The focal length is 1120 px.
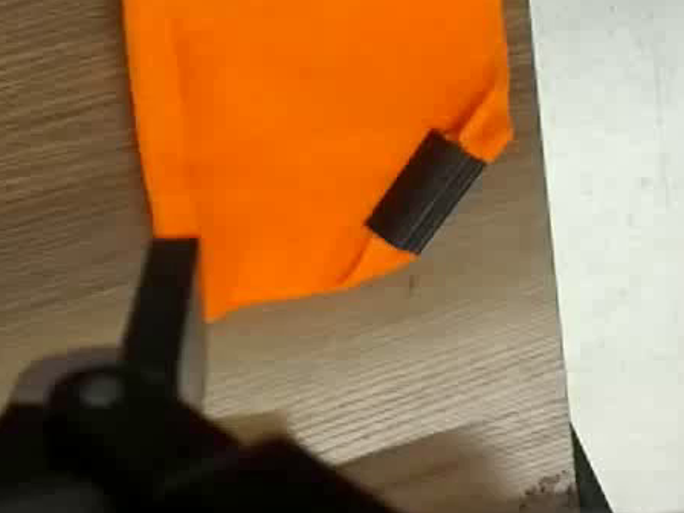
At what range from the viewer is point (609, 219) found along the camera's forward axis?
1.408 metres

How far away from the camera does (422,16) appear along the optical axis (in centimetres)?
44.0

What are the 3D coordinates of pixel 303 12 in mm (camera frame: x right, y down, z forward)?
(-15, -94, 424)

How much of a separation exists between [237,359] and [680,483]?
1.312 m

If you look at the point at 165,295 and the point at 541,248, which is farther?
the point at 541,248

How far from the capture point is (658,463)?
164.1cm

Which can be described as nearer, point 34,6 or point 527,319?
point 34,6

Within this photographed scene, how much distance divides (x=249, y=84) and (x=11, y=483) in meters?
0.333

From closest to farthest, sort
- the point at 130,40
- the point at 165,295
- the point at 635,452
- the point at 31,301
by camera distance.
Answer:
1. the point at 165,295
2. the point at 130,40
3. the point at 31,301
4. the point at 635,452

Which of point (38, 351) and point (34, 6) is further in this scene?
point (38, 351)

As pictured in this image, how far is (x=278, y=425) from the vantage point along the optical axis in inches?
20.92

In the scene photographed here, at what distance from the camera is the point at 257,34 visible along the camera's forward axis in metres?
0.422

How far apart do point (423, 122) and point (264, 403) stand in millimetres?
153

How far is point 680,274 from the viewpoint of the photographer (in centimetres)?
148.6

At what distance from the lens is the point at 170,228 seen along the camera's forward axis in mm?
456

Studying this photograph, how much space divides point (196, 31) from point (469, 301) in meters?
0.194

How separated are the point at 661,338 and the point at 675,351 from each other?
0.037 m

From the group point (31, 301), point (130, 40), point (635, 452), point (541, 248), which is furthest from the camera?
point (635, 452)

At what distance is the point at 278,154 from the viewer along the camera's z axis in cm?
45.4

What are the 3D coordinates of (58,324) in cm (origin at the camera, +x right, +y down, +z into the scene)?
(-11.9, 2.8, 47.1)

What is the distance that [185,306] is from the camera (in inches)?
5.37

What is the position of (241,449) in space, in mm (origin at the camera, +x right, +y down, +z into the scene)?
(-9, 17, 100)

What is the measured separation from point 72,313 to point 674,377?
1.245m
